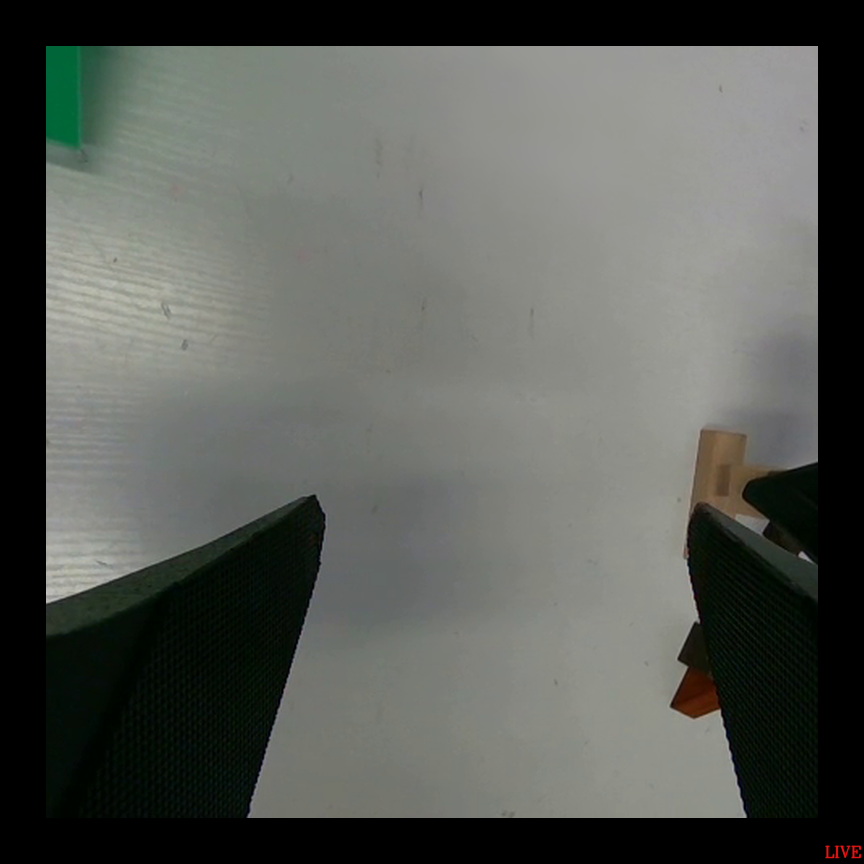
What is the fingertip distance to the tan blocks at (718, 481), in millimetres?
303 millimetres.
